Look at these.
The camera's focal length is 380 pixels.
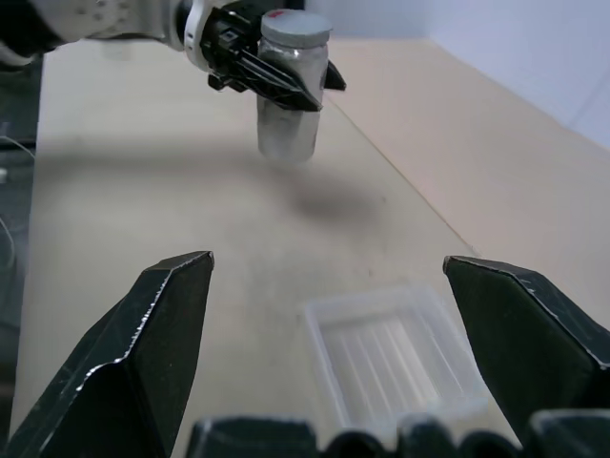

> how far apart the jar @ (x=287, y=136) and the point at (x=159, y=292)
Around 10.5 in
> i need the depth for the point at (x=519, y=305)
Around 2.8 in
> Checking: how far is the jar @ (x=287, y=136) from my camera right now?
Around 12.6 in
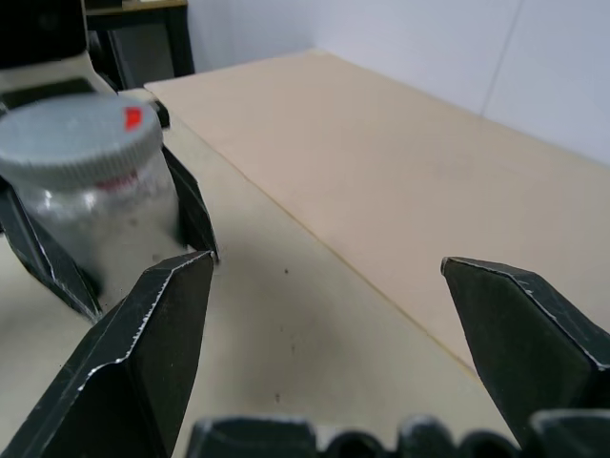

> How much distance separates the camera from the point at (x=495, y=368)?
Around 3.1 in
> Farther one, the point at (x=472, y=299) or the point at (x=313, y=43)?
The point at (x=313, y=43)
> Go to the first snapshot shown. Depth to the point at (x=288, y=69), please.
Around 10.7 in
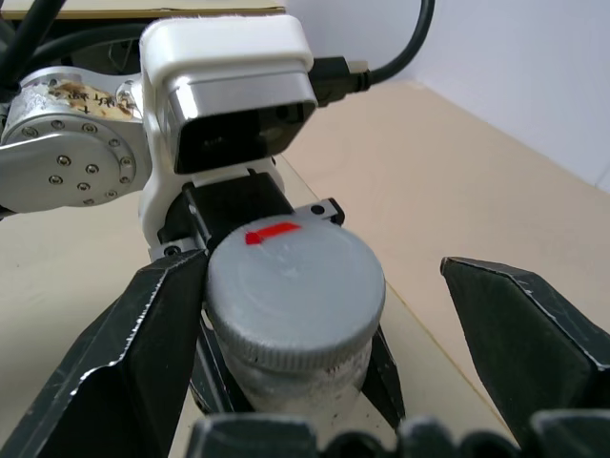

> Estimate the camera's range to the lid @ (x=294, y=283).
Around 3.8 in
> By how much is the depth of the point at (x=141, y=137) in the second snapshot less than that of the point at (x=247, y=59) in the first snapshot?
7.0 in
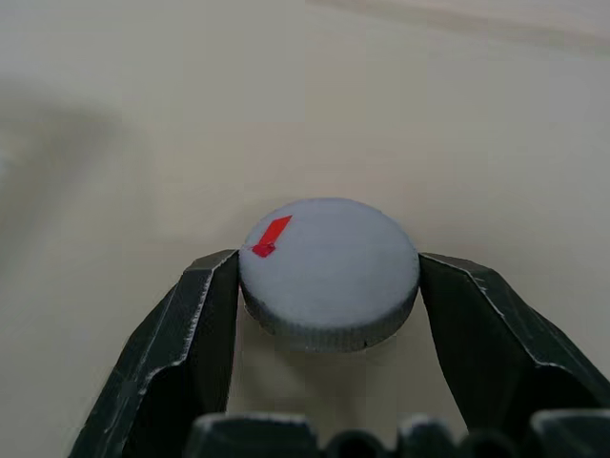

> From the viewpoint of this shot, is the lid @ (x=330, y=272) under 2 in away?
No
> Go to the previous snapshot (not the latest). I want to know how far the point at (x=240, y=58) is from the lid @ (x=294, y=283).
Around 2.3 in
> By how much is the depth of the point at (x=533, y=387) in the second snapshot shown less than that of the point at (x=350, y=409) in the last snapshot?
1.2 in
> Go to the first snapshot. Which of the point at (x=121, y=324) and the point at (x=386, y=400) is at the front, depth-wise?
The point at (x=121, y=324)
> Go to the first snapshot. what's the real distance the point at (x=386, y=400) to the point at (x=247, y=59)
Around 10.2 in
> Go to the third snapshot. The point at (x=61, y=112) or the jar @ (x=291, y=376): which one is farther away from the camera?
The point at (x=61, y=112)
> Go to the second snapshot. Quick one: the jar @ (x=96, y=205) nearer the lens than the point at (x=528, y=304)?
No
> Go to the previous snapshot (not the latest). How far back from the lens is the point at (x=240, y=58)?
Around 3.8 in
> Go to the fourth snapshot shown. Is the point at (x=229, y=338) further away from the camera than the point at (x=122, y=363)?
Yes
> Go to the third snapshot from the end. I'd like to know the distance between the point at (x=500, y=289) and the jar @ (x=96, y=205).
Around 3.9 in
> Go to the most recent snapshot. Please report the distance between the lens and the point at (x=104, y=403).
Around 2.2 in
